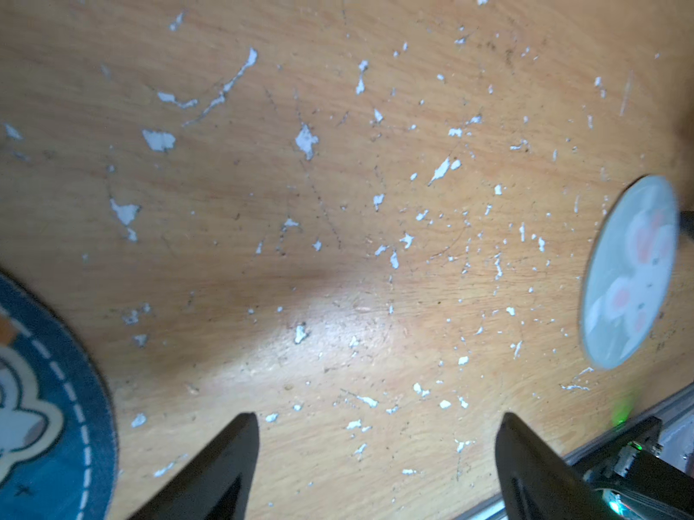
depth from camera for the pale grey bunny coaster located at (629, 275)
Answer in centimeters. 26.3cm
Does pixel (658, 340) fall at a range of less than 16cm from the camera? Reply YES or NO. NO
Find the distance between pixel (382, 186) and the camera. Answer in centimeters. 13.9cm
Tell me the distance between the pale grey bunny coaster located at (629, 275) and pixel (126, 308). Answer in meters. 0.382m
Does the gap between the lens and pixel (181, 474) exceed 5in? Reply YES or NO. NO
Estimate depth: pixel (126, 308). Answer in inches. 4.2in
